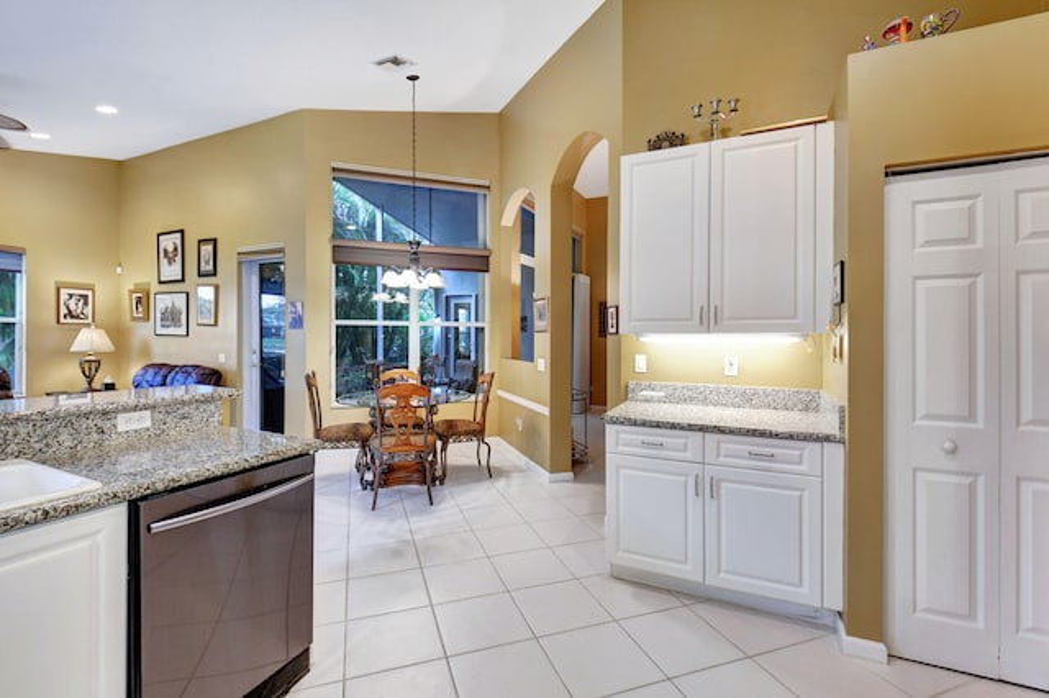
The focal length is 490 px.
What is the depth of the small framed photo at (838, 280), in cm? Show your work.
Edges: (839, 260), (838, 305)
Actual span ≈ 20.9 cm
Apparent span = √((839 - 838)² + (305 - 260)²) = 45 px
Distance = focal length × actual span / apparent span = 490 × 20.9 / 45 = 227.6 cm
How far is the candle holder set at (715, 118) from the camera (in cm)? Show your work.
Edges: (691, 110), (739, 110)
Actual span ≈ 28.8 cm
Apparent span = 739 - 691 = 48 px
Distance = focal length × actual span / apparent span = 490 × 28.8 / 48 = 294.0 cm
